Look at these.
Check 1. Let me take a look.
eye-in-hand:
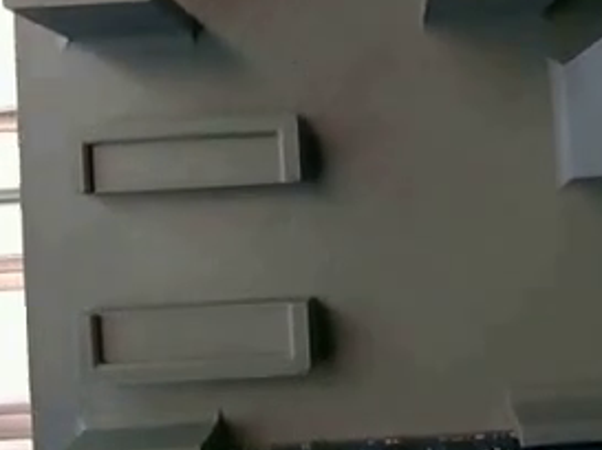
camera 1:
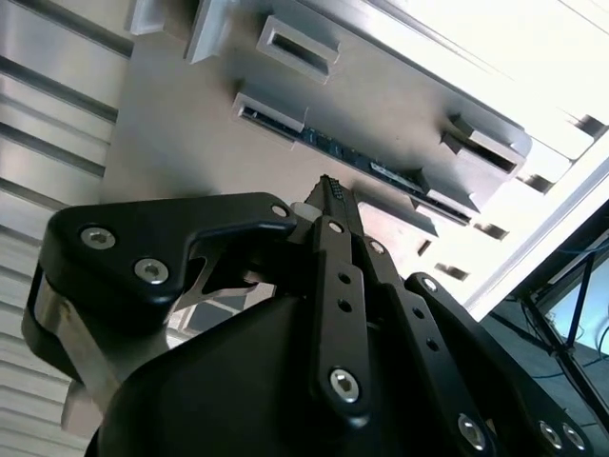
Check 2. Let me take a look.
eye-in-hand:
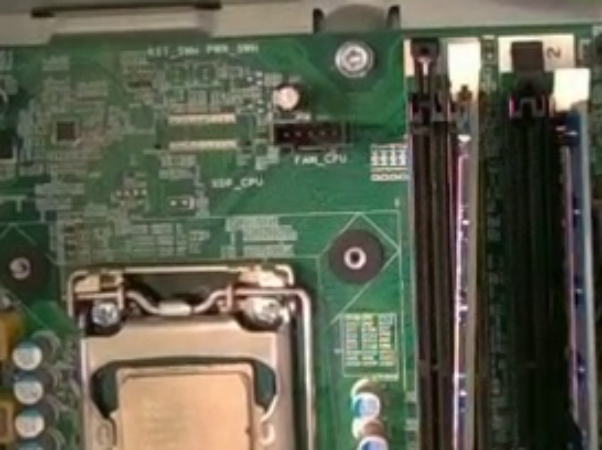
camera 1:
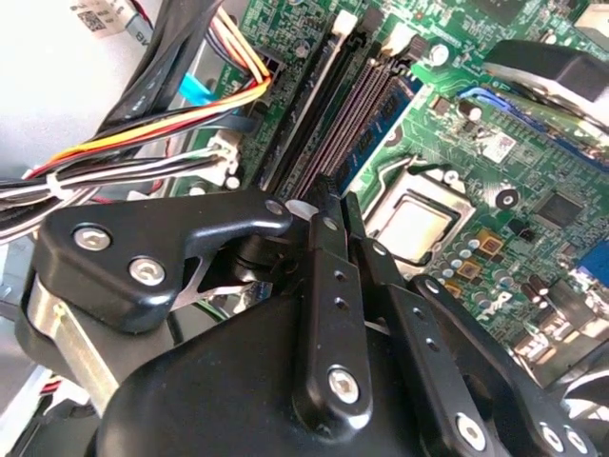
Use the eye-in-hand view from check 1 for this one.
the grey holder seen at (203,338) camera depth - 226 mm
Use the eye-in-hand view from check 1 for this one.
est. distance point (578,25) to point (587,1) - 7 mm
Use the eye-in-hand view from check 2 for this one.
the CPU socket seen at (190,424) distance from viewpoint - 197 mm
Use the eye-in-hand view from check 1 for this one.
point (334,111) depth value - 227 mm
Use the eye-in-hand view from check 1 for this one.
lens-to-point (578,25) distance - 220 mm
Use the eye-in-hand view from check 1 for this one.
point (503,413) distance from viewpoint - 226 mm
